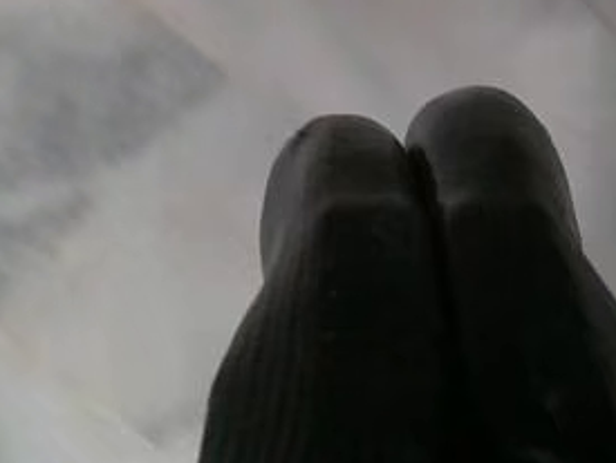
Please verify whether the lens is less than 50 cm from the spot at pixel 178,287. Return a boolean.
False
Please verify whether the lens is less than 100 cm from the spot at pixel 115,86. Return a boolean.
True
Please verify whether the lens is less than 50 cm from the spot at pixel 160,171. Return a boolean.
False
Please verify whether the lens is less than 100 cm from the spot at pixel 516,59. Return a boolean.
True
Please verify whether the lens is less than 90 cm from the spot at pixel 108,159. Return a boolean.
True
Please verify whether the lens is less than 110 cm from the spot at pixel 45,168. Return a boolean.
True
